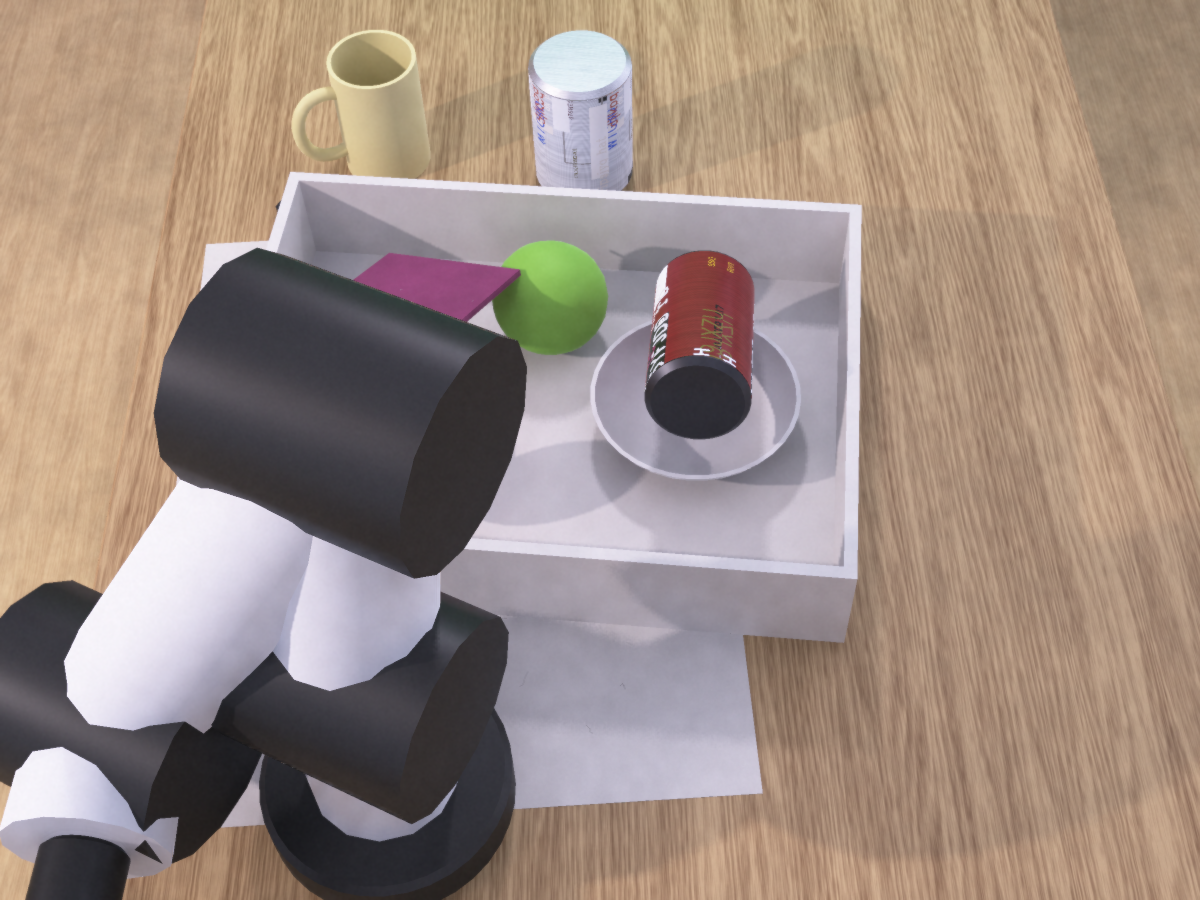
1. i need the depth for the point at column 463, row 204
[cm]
110.3 cm.
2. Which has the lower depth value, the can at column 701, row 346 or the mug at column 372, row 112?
The can.
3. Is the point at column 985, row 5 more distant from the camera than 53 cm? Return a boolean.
True
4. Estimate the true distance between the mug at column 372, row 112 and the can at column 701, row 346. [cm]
34.9 cm.
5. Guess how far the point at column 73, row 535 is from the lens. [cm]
187.8 cm.
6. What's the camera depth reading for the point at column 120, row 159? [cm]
225.7 cm.
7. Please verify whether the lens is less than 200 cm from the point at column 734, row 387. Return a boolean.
True
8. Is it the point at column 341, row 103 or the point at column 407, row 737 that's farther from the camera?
The point at column 341, row 103.
